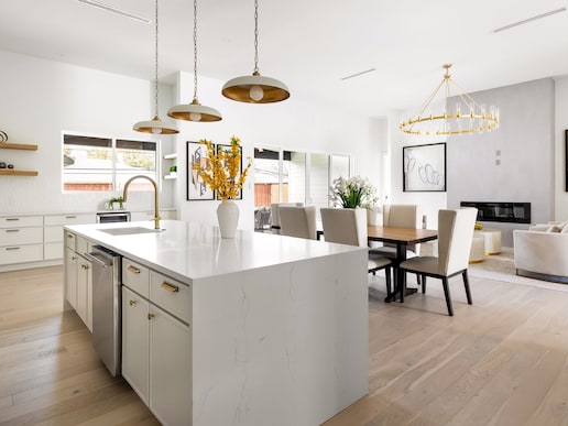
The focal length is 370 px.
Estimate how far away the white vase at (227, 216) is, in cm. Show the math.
Edge pixels: (227, 199), (227, 238)
Real size ≈ 24.4 cm
Size in the image = 238 - 199 = 39 px
Depth = focal length · real size / size in the image = 370 · 24.4 / 39 = 231.5 cm
